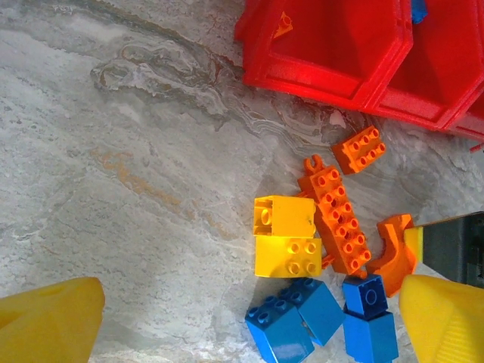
jaw alignment to the blue brick seen at column 274, row 323 = 19 mm to the right, 111 mm down
measured depth of the blue brick seen at column 274, row 323 = 211 mm
approach-axis distance from the fingertips to the orange brick seen at column 361, row 149 = 207 mm
L/R of the orange brick seen at column 361, row 149 w.r.t. gripper = right
